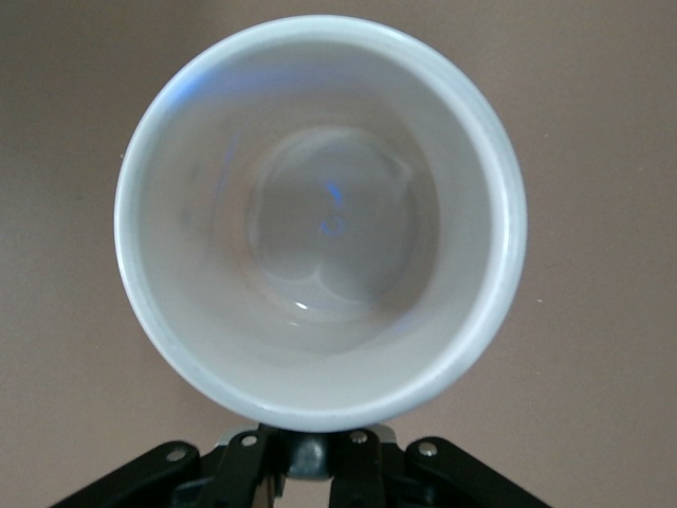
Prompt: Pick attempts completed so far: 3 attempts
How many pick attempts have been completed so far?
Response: So far, 3 attempts have been completed.

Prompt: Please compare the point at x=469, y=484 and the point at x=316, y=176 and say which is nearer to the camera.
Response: the point at x=469, y=484

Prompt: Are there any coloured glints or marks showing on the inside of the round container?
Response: Yes, there are bluish glints inside it, including some near the middle of the bottom.

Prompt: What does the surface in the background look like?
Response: It is a plain, brownish-beige surface with a few tiny pale specks on it.

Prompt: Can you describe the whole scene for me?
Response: The camera looks straight down into a round white cup that looks empty or holds only something clear. A black gripper with metal screws is at the bottom edge of the view, right by the cup's rim. Behind them is a plain brownish-beige surface.

